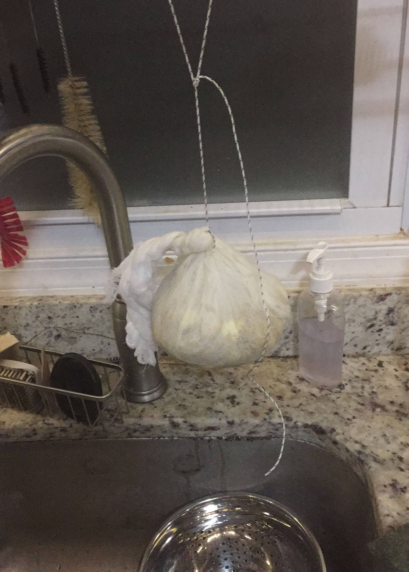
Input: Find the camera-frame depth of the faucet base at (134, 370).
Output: 78cm
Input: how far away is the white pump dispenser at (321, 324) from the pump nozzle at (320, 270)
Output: 9cm
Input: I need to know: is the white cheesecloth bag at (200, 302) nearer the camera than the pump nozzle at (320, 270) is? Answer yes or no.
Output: Yes
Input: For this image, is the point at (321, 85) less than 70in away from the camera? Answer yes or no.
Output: Yes
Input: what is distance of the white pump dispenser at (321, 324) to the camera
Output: 80cm
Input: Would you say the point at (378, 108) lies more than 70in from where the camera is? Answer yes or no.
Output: No
